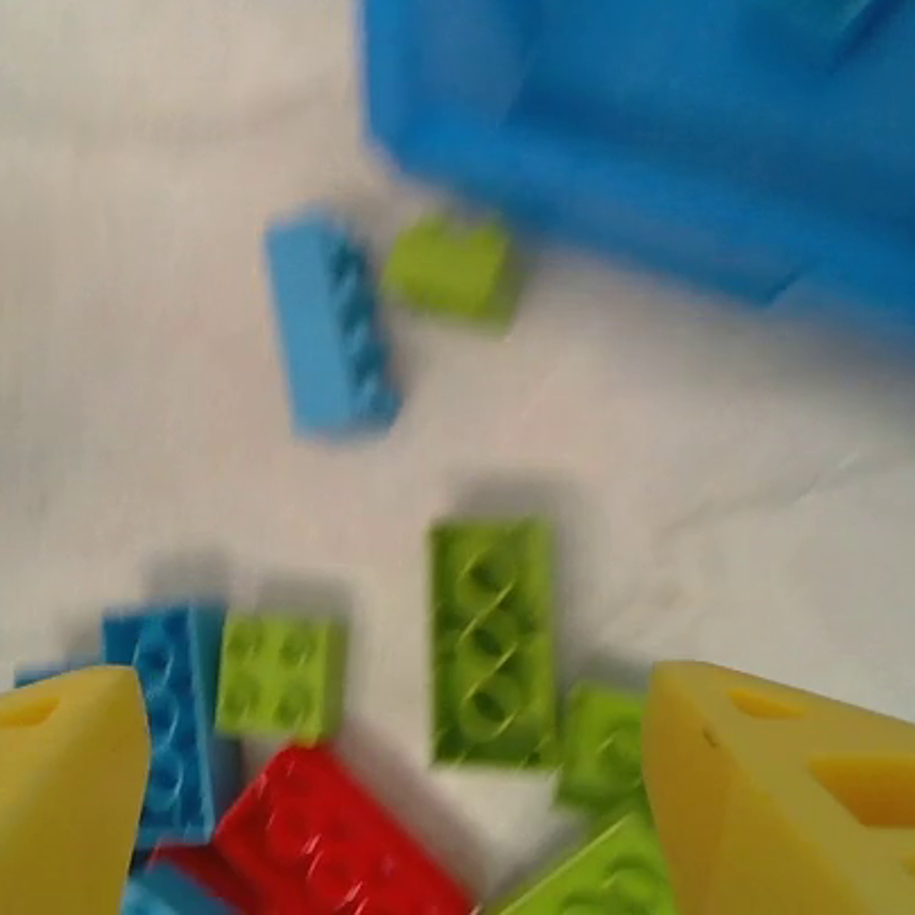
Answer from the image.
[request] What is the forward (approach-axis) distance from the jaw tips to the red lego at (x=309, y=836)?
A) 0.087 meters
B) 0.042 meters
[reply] A) 0.087 meters
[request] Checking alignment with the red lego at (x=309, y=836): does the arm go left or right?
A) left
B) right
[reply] A) left
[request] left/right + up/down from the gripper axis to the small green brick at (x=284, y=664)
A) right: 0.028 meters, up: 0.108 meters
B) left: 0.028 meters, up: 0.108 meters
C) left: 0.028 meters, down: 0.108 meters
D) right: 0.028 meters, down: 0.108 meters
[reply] C) left: 0.028 meters, down: 0.108 meters
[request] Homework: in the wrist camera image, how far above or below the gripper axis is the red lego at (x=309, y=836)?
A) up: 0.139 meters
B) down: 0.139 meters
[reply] B) down: 0.139 meters
